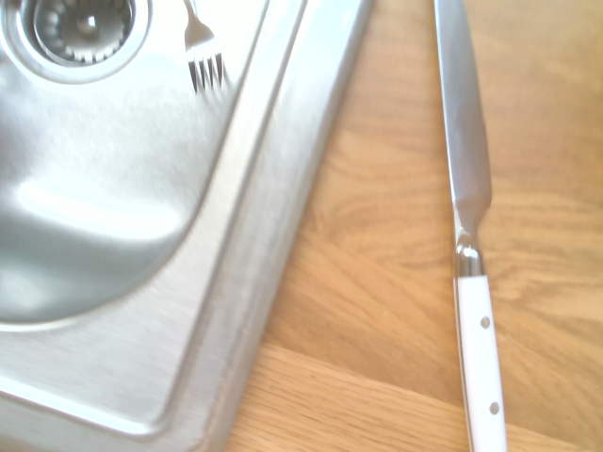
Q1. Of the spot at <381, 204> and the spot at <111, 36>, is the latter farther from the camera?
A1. Yes.

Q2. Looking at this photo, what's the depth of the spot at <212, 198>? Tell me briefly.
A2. Estimated at 9.5 inches.

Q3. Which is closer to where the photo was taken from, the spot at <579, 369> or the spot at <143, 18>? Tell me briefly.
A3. Looks like the spot at <579, 369>.

